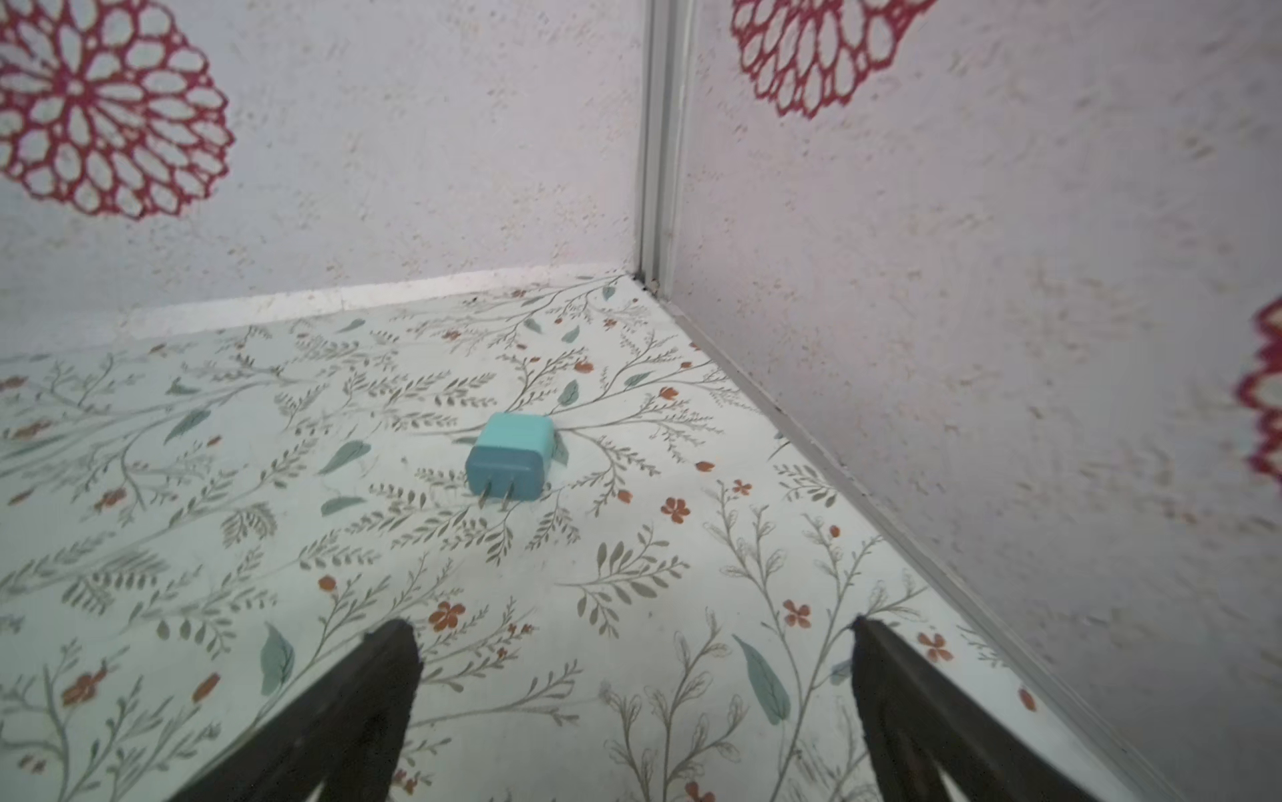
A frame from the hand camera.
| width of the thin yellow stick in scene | not in view |
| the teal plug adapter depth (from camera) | 254 mm |
